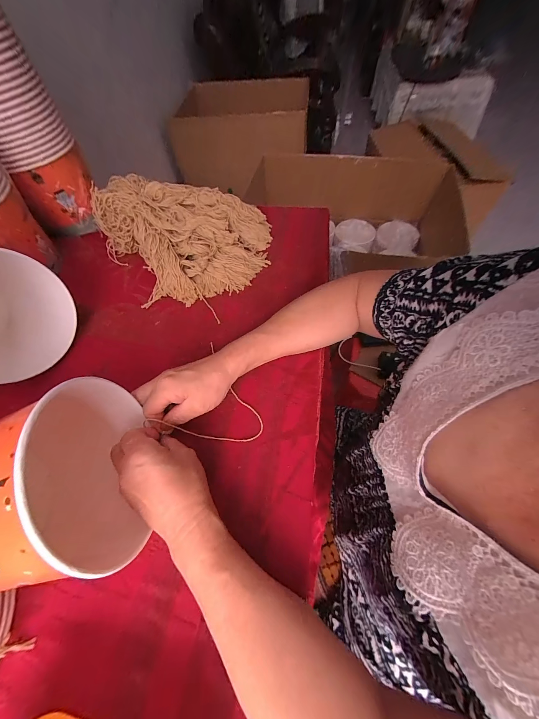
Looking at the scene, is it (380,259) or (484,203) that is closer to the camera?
(380,259)

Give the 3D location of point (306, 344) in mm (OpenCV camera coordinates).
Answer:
(51, -20, 347)

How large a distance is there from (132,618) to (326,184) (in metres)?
1.300

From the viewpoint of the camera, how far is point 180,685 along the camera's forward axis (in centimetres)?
21.8

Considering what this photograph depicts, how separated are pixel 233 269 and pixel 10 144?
0.392m

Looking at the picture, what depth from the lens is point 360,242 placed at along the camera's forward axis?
101.5cm

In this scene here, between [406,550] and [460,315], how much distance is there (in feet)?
0.690

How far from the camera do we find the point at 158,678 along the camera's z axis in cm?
22.0

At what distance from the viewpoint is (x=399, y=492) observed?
0.833ft

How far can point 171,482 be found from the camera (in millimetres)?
232

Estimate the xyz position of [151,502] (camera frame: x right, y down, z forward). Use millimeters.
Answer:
(-107, 130, 229)

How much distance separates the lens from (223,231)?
46.3 centimetres

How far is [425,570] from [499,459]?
105mm

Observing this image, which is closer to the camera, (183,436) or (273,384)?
(183,436)

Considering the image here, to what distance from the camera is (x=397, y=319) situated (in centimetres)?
29.2

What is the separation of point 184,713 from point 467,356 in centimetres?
38.1

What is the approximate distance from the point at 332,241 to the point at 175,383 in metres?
0.963

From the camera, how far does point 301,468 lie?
301 millimetres

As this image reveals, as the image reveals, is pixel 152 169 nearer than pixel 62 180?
No

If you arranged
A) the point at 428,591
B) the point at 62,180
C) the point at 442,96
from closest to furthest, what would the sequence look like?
the point at 428,591 < the point at 62,180 < the point at 442,96

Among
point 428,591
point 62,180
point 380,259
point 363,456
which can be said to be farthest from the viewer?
point 380,259

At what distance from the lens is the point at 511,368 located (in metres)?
0.187

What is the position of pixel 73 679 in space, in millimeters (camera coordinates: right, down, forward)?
(-173, 283, 224)
